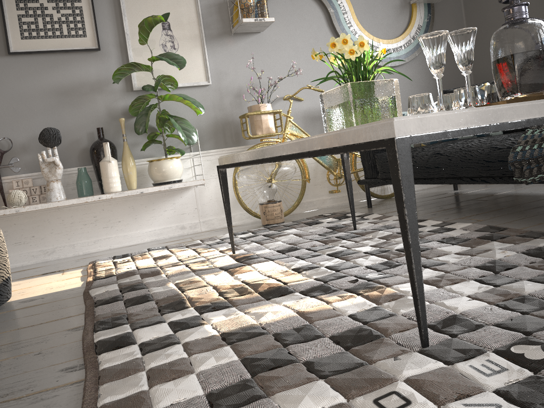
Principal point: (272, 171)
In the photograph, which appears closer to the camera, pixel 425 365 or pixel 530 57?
pixel 425 365

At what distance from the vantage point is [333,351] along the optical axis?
3.40ft

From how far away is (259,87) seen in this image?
3753 millimetres

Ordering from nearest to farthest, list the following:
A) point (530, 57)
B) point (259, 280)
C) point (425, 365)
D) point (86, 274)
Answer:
1. point (425, 365)
2. point (530, 57)
3. point (259, 280)
4. point (86, 274)

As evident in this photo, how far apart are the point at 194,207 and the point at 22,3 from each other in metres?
1.81

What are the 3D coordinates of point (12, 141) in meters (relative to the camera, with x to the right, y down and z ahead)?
(-1.72, -0.20, 3.11)

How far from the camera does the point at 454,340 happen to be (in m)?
0.99

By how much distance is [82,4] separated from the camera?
3273mm

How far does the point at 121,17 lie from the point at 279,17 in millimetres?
1237

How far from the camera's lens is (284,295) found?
1.53m

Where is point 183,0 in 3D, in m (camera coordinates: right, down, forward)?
(-0.66, -1.29, 3.53)

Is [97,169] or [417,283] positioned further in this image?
[97,169]

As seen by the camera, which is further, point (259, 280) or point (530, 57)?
point (259, 280)

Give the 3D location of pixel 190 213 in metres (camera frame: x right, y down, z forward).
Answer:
(-0.61, 0.31, 3.53)

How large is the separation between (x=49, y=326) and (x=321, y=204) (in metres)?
2.59

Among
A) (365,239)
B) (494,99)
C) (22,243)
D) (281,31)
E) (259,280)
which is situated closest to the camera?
(494,99)

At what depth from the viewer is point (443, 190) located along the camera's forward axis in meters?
3.94

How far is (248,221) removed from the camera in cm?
366

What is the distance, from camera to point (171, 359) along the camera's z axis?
3.62 feet

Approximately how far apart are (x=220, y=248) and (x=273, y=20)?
1.86 meters

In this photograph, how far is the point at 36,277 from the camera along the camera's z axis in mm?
2609

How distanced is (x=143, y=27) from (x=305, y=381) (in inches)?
111

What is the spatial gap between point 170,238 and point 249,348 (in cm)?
241
